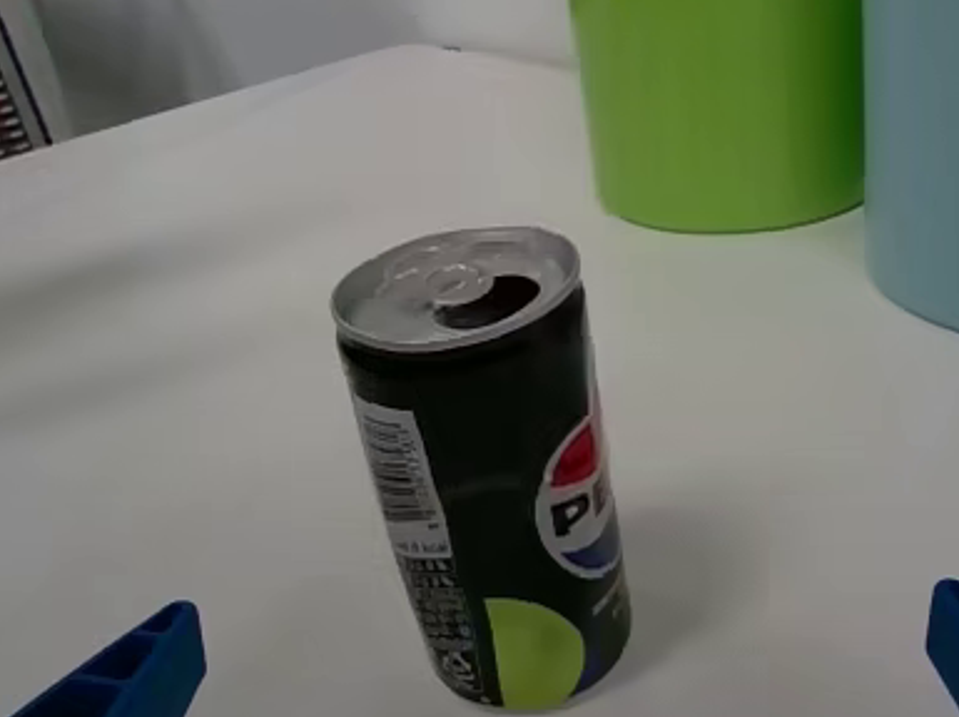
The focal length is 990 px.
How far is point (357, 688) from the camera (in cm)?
24.4
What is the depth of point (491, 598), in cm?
21.2
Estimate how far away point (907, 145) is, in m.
0.337
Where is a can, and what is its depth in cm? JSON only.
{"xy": [477, 404], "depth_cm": 18.8}
